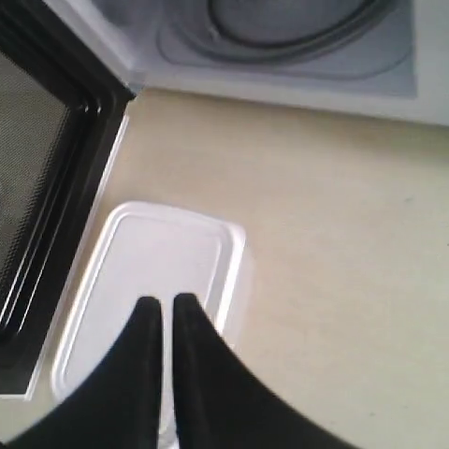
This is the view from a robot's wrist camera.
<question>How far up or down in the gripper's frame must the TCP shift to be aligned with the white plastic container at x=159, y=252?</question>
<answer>10.1cm down</answer>
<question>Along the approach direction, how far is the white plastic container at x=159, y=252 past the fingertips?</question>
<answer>24.8cm</answer>
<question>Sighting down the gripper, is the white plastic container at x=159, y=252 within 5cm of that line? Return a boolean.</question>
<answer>false</answer>
